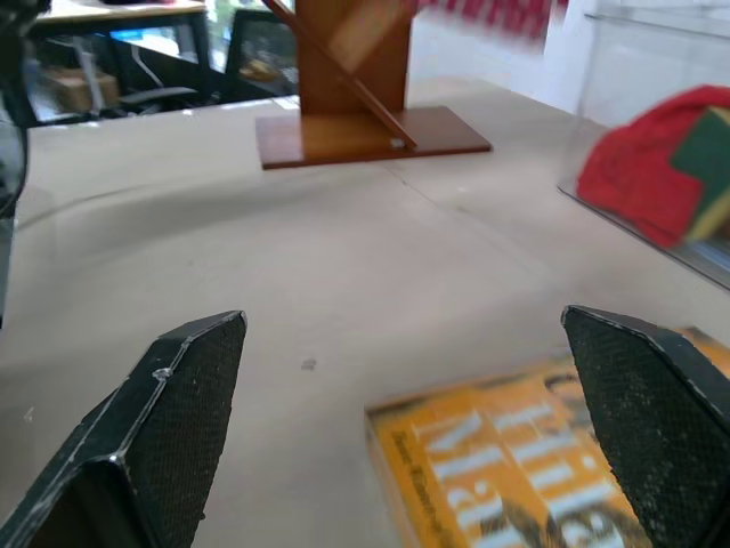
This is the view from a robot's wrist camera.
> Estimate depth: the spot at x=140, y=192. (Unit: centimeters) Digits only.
46.5
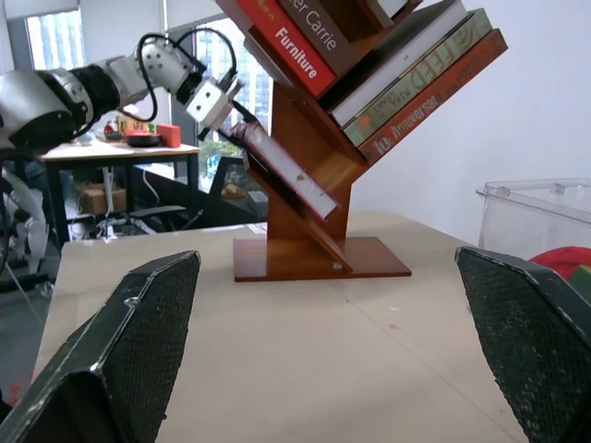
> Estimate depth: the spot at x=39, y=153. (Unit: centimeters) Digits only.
39.5
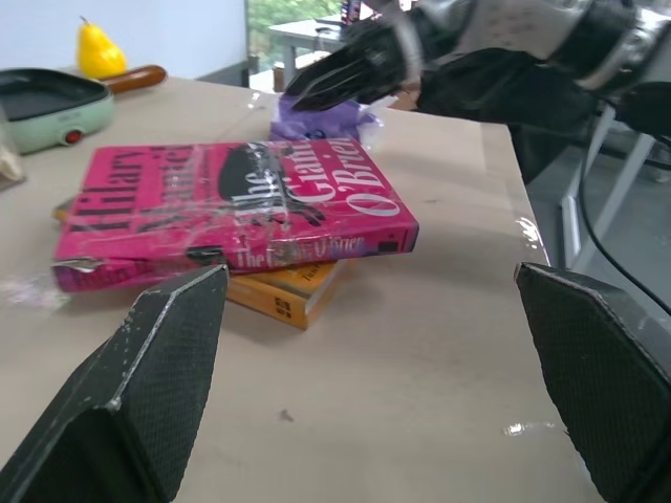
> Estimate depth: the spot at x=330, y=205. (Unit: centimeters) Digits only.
29.7
